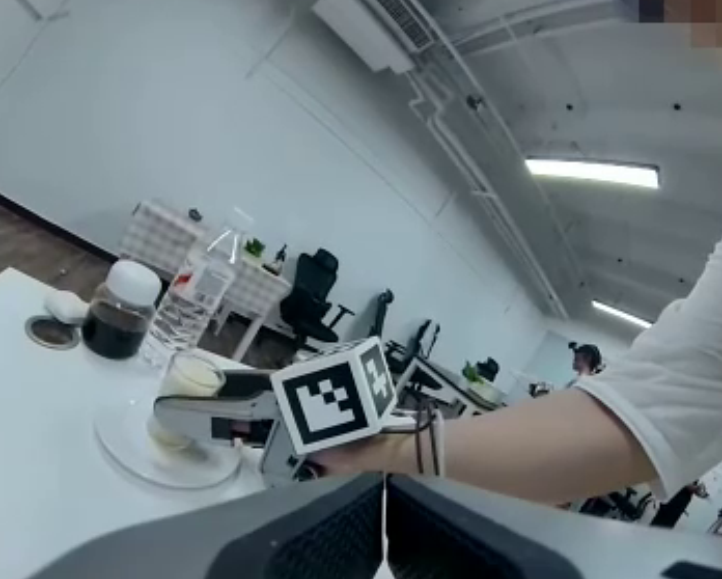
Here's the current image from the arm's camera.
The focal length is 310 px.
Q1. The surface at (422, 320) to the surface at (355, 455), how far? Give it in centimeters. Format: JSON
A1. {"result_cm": 409.0}

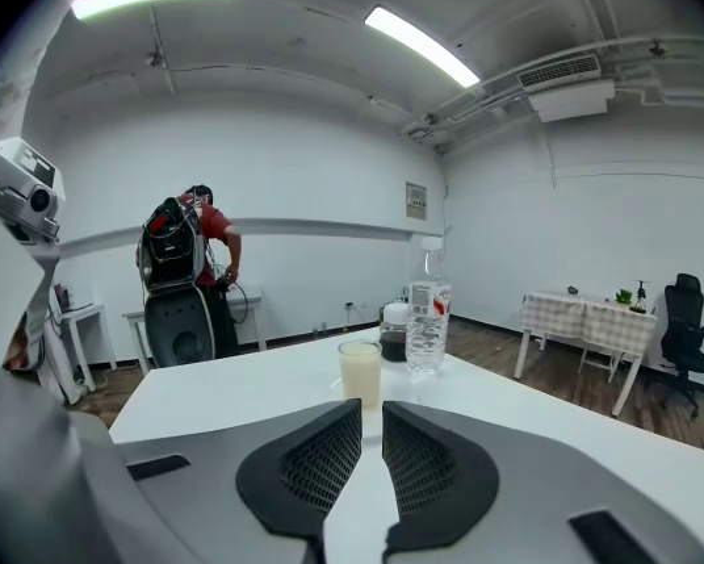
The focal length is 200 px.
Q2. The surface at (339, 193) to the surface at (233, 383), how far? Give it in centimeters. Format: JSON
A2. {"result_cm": 247.6}

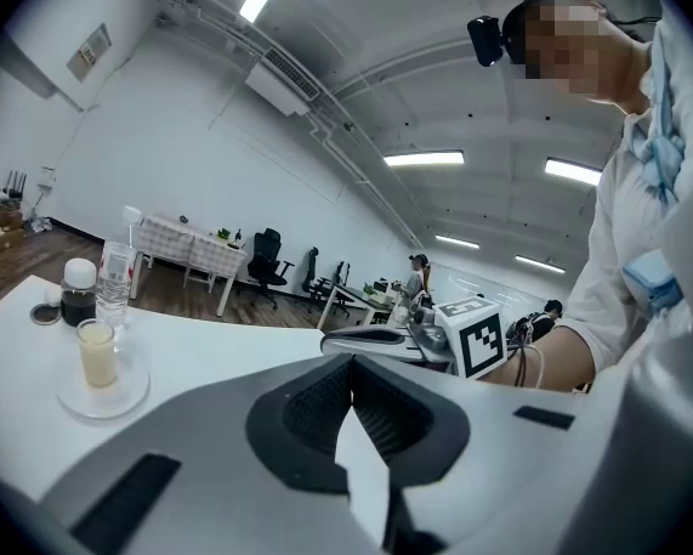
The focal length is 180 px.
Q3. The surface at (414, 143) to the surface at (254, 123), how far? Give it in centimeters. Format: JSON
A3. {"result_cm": 274.1}

